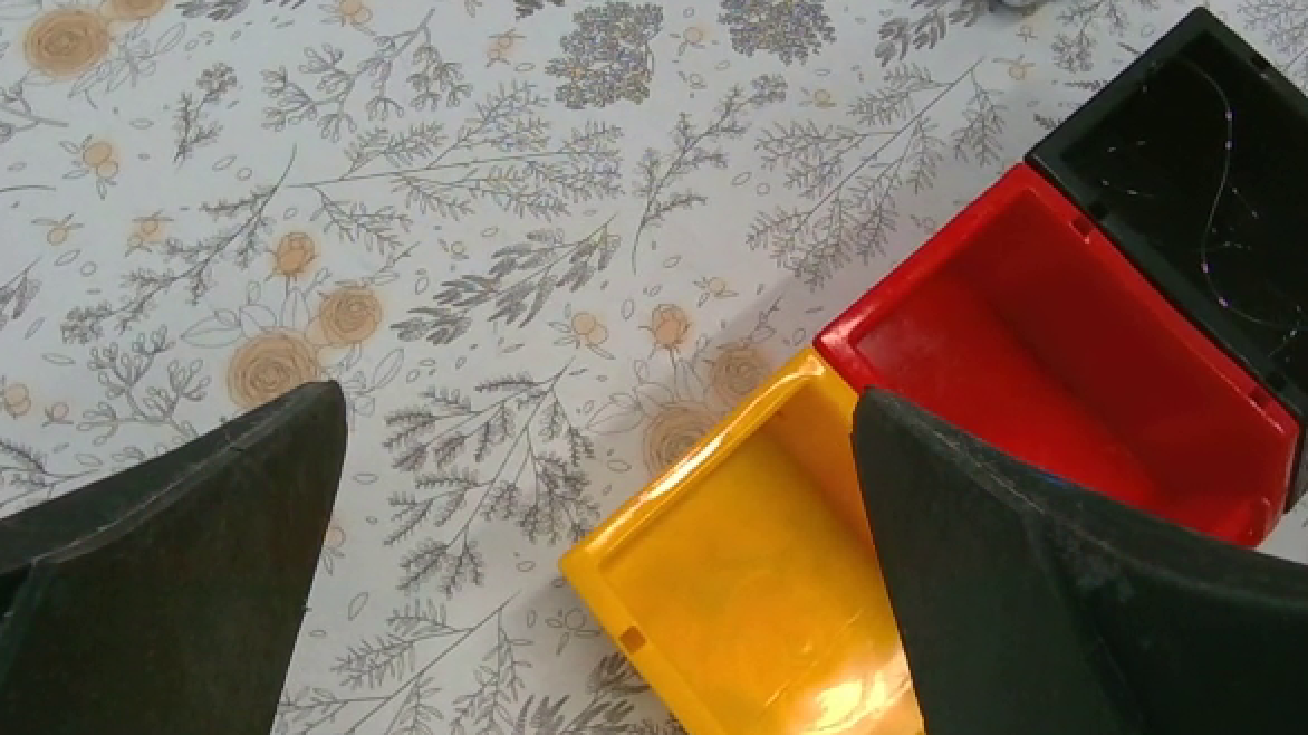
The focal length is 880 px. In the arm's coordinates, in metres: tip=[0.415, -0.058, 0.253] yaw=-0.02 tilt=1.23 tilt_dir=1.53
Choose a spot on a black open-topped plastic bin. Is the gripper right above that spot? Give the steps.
Black open-topped plastic bin: at (1201, 161)
Going straight down, the gripper lands at: (568, 538)
Gap right in the picture ≈ 0.294 m
Gap up in the picture ≈ 0.171 m
Picture right, in the arm's axes = (cos(yaw), sin(yaw)) = (cos(-0.02), sin(-0.02)) = (1.000, -0.020)
Picture up, in the arm's axes = (-sin(yaw), cos(yaw)) = (0.020, 1.000)
Move = gap right · picture right + gap up · picture up = 0.294 · (1.000, -0.020) + 0.171 · (0.020, 1.000) = (0.297, 0.165) m
Target = tip + move = (0.415, -0.058) + (0.297, 0.165) = (0.712, 0.107) m
Length of the move = √(0.297² + 0.165²) = 0.340 m
Lined up (within 0.02 m)? 0.340 ≥ 0.02, so no
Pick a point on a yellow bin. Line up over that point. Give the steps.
Yellow bin: at (731, 579)
Going straight down, the gripper lands at: (568, 538)
Gap right in the picture ≈ 0.067 m
Gap up in the picture ≈ -0.017 m
Picture right, in the arm's axes = (cos(yaw), sin(yaw)) = (cos(-0.02), sin(-0.02)) = (1.000, -0.020)
Picture up, in the arm's axes = (-sin(yaw), cos(yaw)) = (0.020, 1.000)
Move = gap right · picture right + gap up · picture up = 0.067 · (1.000, -0.020) + (-0.017) · (0.020, 1.000) = (0.067, -0.018) m
Target = tip + move = (0.415, -0.058) + (0.067, -0.018) = (0.482, -0.076) m
Length of the move = √(0.067² + (-0.018)²) = 0.069 m
Already lined up (within 0.02 m)? 0.069 ≥ 0.02, so no
